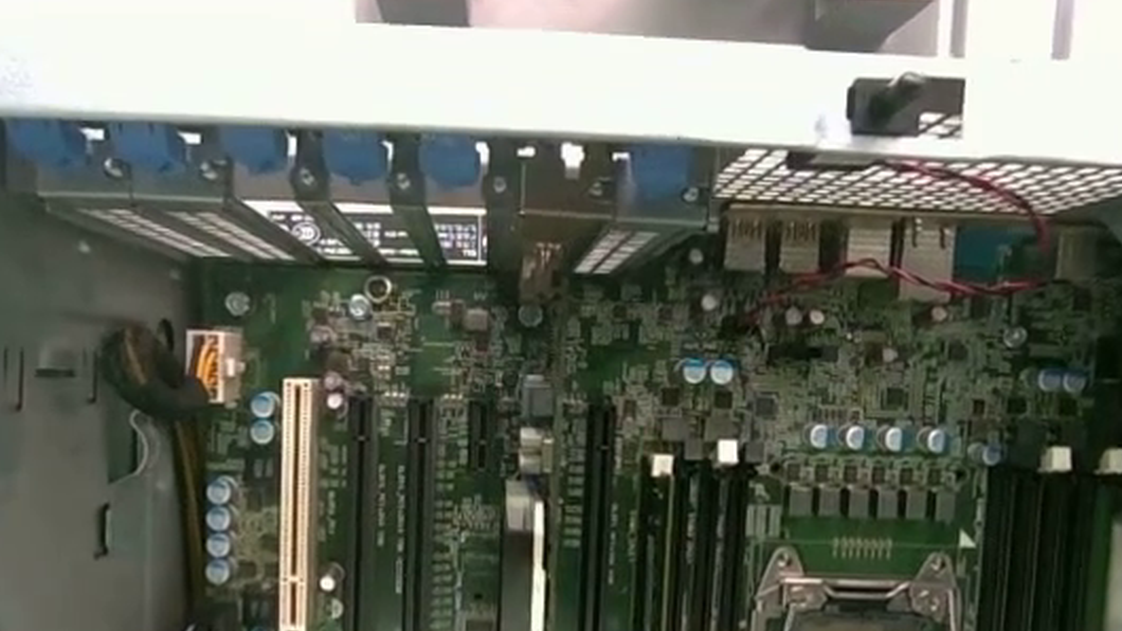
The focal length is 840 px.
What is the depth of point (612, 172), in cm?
17.5
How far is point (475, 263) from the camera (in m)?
0.274
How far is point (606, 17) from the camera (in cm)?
29.4
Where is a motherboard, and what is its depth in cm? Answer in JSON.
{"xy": [693, 483], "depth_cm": 28.9}
